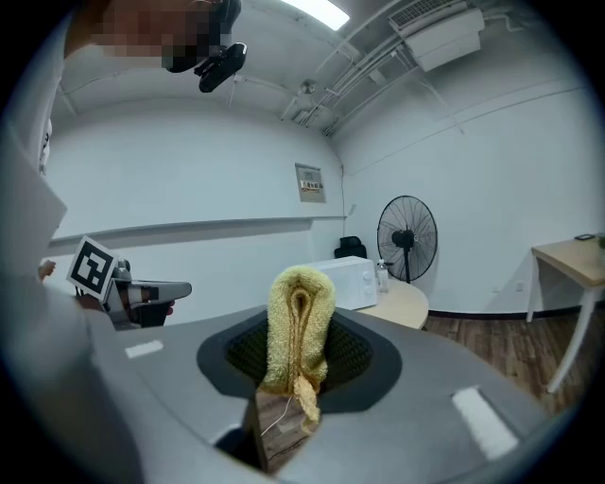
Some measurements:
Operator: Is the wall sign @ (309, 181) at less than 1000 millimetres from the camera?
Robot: no
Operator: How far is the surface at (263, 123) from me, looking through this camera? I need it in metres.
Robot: 1.606 metres, roughly.
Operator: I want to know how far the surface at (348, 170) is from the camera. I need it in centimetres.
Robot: Depth: 214.9 centimetres.
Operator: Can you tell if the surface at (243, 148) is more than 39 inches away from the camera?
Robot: yes
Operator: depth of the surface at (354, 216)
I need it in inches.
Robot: Roughly 85.4 inches.
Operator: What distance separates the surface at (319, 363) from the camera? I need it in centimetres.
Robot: 7.6 centimetres or so.
